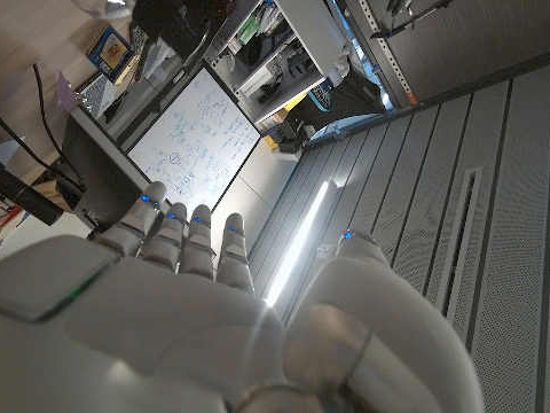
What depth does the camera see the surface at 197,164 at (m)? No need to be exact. 2.0 m
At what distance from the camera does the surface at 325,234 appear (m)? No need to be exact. 2.0 m
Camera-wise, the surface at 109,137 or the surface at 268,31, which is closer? the surface at 109,137
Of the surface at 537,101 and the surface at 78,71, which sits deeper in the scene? the surface at 537,101
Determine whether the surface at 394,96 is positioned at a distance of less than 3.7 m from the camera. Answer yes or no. yes
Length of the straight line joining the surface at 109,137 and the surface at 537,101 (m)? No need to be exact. 2.0 m
